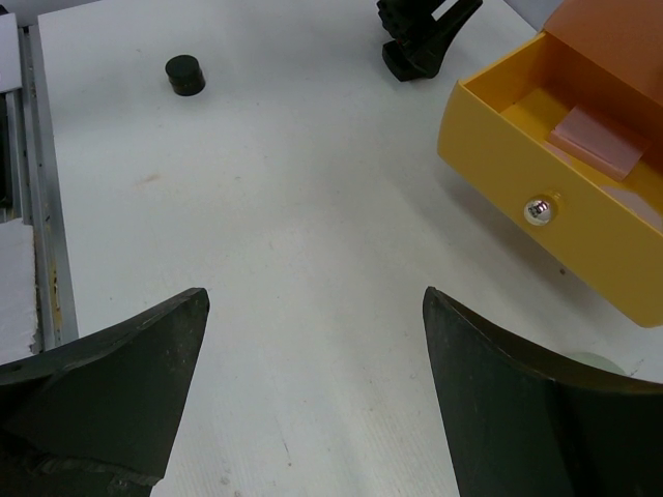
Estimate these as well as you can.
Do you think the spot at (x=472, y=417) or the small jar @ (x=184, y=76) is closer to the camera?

the spot at (x=472, y=417)

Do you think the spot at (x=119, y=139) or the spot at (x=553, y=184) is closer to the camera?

the spot at (x=553, y=184)

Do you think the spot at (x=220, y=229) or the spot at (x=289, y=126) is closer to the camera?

the spot at (x=220, y=229)

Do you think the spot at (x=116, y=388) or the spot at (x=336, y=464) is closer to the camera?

the spot at (x=116, y=388)

